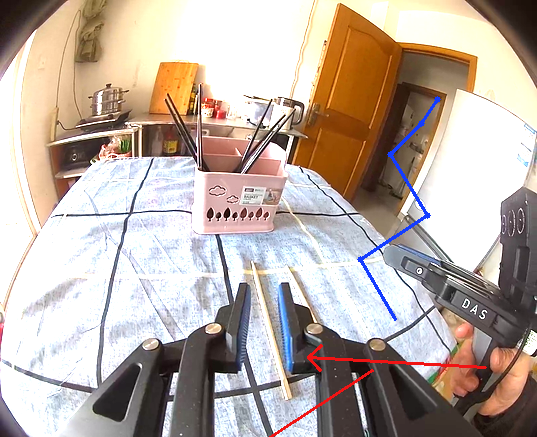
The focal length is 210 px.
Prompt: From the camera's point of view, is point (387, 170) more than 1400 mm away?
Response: yes

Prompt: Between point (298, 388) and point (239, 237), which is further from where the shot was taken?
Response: point (239, 237)

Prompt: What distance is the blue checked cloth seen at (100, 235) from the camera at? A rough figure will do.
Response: 262 mm

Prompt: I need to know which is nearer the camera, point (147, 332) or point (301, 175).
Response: point (147, 332)

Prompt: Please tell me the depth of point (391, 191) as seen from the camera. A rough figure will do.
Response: 3237 mm

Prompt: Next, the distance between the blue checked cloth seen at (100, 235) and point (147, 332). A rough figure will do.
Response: 197 mm

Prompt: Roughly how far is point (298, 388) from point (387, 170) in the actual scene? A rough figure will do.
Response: 3738 mm

